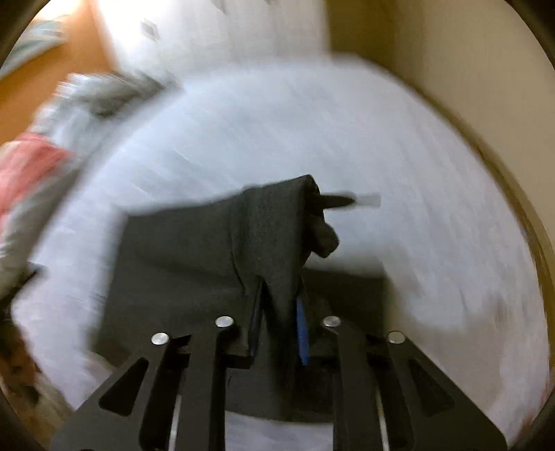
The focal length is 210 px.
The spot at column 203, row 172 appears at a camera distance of 37 cm.
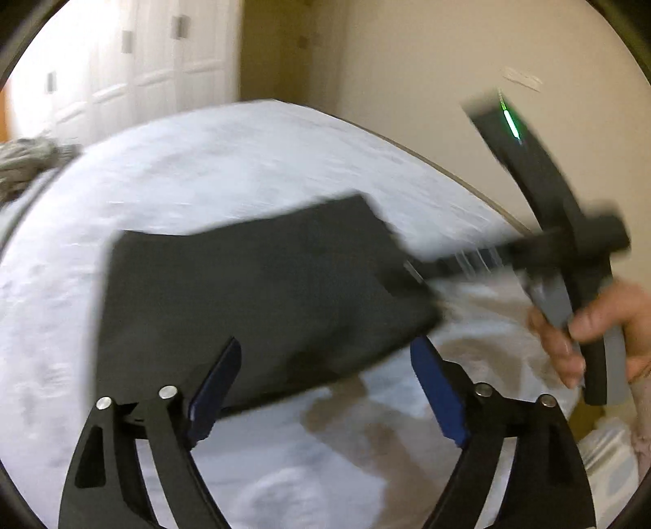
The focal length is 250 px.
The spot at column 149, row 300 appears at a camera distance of 19 cm.
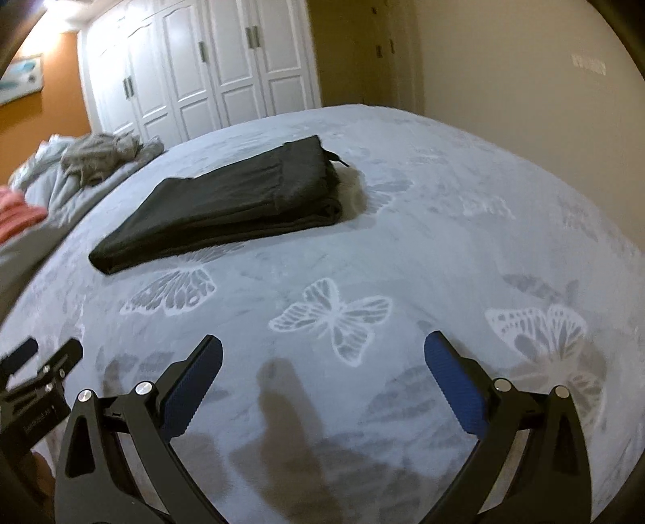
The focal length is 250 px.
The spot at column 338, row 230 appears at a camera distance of 22 cm.
